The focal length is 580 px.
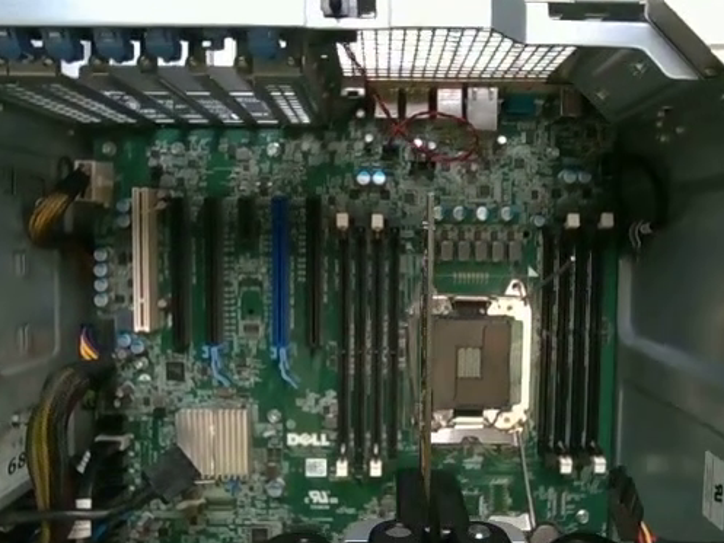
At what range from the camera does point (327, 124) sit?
34.7 cm

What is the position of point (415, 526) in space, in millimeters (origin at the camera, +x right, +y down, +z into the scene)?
(11, 50, 113)

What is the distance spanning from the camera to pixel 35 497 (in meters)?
0.315

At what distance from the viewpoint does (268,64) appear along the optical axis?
243 millimetres

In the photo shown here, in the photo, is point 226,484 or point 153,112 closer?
point 153,112

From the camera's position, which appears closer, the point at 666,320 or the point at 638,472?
the point at 666,320

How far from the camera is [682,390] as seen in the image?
278mm

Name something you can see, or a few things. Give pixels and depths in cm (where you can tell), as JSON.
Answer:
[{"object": "edge-on ram", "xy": [426, 353]}, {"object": "motherboard", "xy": [488, 178], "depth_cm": 35.4}]

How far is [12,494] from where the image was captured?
299 millimetres

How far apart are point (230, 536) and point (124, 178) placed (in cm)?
23.7

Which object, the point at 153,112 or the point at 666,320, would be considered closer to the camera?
the point at 666,320

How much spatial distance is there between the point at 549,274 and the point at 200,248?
21.8 centimetres

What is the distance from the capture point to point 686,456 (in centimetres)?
27.3

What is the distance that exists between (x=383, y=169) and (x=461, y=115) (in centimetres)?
5.8

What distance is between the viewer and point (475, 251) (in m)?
0.350

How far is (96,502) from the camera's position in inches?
13.21

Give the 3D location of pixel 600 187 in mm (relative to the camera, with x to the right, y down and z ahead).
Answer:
(149, -53, 351)

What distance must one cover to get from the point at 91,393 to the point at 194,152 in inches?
6.10
